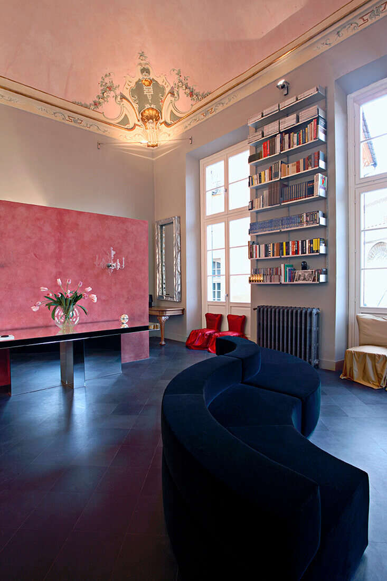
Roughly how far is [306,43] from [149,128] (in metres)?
3.46

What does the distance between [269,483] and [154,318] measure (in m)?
6.79

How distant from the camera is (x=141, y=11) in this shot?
15.8 ft

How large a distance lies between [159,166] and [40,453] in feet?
21.5

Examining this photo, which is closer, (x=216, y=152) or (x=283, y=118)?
(x=283, y=118)

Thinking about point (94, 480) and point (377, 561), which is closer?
point (377, 561)

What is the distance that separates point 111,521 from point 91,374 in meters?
2.71

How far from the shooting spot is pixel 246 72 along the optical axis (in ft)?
17.0

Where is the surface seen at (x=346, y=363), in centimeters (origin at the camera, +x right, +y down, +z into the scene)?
(188, 89, 388)

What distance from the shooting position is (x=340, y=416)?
2795 mm

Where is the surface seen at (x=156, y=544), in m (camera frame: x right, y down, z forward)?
(-0.17, 1.15, 1.43)

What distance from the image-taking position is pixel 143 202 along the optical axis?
7.36 meters

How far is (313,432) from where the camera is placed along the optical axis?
8.14 feet

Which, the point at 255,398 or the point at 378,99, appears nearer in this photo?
the point at 255,398

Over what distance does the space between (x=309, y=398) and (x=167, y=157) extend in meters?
6.32

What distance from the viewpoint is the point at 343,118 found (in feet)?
14.3

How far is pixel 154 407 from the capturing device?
10.1ft

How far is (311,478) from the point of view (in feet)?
4.09

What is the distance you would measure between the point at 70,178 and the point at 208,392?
18.6 ft

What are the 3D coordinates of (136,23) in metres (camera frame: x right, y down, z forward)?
(-0.91, -4.27, 5.05)

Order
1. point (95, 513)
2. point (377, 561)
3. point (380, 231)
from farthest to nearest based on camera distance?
point (380, 231) > point (95, 513) > point (377, 561)

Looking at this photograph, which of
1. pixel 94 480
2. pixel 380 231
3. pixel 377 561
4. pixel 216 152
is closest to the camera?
pixel 377 561

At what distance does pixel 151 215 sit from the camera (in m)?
7.51
